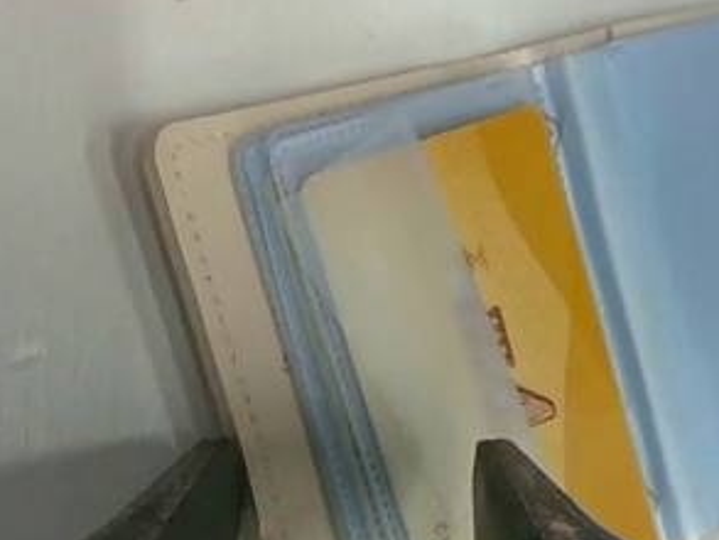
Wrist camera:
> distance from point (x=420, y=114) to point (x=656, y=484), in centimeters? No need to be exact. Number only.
9
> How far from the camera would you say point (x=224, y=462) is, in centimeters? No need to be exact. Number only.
14
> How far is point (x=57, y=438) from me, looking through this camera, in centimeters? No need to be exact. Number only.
14
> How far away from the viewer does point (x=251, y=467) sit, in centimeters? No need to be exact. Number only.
15
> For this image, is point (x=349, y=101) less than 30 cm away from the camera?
yes
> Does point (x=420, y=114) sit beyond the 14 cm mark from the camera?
yes
